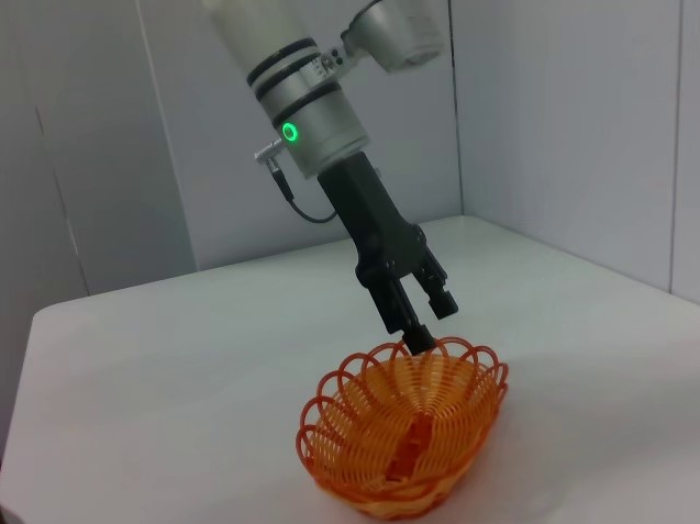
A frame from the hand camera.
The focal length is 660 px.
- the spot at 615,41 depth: 63.6 centimeters.
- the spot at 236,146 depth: 86.9 centimeters.
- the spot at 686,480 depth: 39.5 centimeters.
